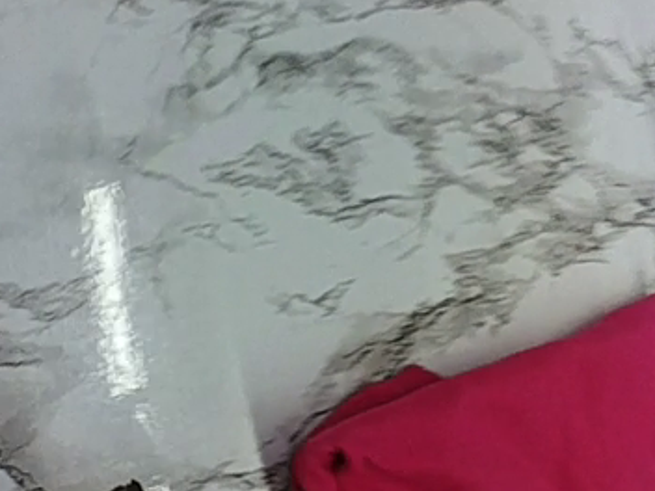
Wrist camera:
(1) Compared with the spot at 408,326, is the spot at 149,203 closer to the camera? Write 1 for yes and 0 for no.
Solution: 1
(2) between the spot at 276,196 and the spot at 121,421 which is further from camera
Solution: the spot at 276,196
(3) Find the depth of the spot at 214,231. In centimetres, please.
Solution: 23.2 cm
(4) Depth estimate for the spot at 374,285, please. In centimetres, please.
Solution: 26.1 cm
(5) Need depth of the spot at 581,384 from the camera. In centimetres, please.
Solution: 28.0 cm
